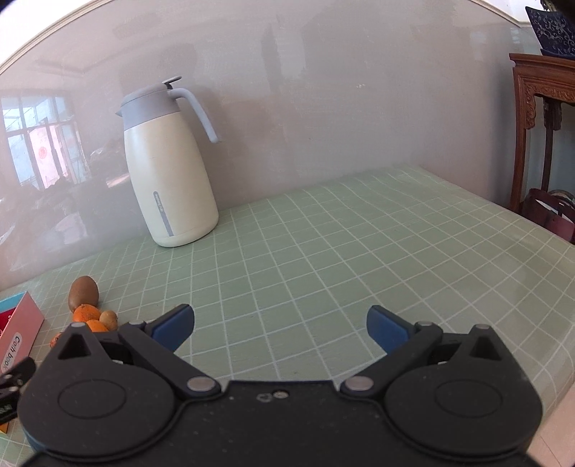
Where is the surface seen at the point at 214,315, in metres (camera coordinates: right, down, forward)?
(-0.070, 0.073, 0.261)

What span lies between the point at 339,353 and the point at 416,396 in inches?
6.13

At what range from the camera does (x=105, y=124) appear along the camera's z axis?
0.39 metres

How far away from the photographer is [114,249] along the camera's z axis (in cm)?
45.9

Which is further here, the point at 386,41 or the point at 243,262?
the point at 386,41

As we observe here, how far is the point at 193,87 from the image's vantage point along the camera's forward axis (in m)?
0.41

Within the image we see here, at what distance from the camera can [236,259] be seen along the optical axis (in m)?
0.34

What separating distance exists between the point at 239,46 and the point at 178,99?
0.16m

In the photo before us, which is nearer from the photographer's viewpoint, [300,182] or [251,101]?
[251,101]

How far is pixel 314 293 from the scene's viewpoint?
26.1 centimetres

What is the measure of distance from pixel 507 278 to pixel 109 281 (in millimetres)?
528

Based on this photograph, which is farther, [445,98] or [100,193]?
[445,98]

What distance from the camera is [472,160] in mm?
621

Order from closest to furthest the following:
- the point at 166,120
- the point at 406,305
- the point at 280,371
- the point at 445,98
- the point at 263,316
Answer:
1. the point at 280,371
2. the point at 406,305
3. the point at 263,316
4. the point at 166,120
5. the point at 445,98

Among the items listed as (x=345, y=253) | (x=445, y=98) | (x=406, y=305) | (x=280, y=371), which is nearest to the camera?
(x=280, y=371)

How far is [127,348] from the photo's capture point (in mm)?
72

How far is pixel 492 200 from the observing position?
70.9 cm

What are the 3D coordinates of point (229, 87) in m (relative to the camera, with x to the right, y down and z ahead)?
(-0.097, -0.290, 0.427)

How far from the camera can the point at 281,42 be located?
1.330ft

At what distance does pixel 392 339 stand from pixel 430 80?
2.214ft

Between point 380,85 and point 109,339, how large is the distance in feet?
2.03

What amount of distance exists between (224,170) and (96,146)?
272 mm

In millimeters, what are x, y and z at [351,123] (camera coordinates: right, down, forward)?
(145, -252, 508)
